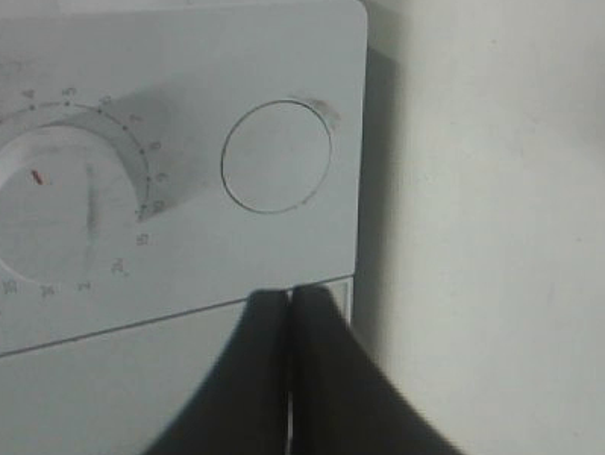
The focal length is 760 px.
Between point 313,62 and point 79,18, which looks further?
point 313,62

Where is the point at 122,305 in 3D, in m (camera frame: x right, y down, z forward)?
(-0.052, 0.022, 0.221)

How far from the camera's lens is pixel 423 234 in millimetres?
233

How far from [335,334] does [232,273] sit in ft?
0.434

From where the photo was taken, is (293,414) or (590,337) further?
(590,337)

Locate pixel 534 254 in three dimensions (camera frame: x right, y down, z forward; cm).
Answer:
(5.6, 0.6, 18.6)

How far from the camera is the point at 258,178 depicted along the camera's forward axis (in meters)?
0.219

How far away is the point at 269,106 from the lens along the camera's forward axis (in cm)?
21.0

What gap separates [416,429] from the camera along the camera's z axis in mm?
82

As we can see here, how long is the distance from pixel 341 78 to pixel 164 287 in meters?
0.080

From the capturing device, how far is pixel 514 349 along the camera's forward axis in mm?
199

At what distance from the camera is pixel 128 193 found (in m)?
0.189

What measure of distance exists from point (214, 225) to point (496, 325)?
8.2 centimetres

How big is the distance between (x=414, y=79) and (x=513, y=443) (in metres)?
0.103

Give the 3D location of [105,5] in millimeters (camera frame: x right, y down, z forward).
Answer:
(-51, -57, 190)

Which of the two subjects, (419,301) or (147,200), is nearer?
(147,200)

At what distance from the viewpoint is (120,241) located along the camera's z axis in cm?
19.7

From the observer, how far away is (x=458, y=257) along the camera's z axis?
0.713ft

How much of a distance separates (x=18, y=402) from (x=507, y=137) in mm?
155

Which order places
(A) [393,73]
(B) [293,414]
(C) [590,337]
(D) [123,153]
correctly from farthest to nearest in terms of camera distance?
(A) [393,73]
(D) [123,153]
(C) [590,337]
(B) [293,414]

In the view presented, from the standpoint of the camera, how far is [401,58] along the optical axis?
0.757 feet

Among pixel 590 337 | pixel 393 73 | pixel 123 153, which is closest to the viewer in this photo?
pixel 590 337
